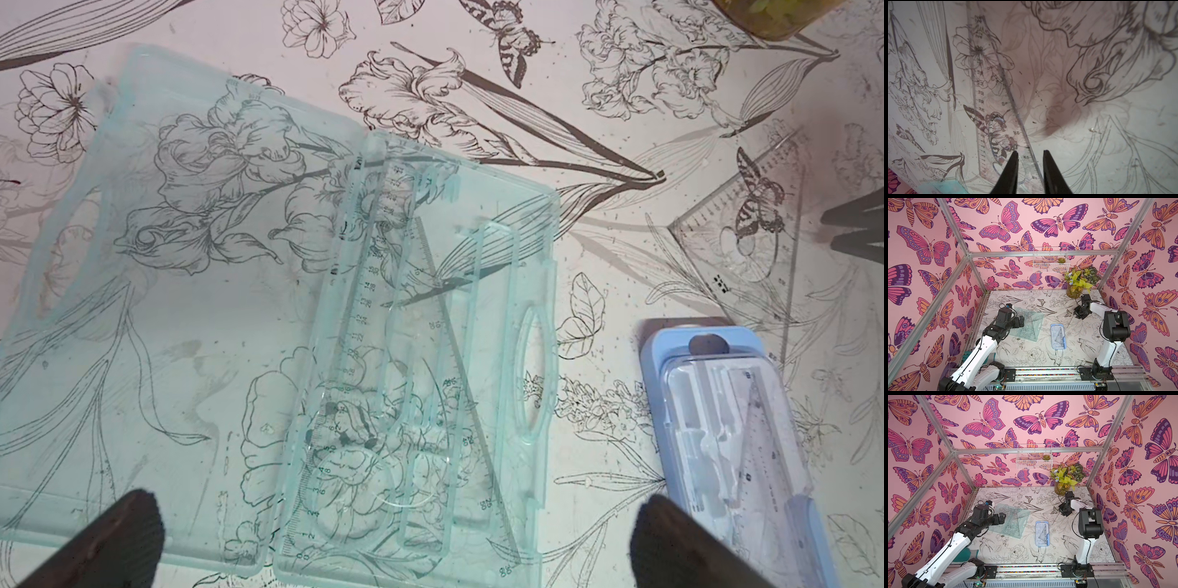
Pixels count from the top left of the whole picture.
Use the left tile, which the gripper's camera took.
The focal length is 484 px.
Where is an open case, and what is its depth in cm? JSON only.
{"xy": [217, 312], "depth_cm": 27.8}
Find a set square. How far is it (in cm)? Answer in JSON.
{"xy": [739, 251], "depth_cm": 40.5}
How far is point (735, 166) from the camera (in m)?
0.44
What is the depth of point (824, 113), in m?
0.50
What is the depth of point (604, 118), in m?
0.41
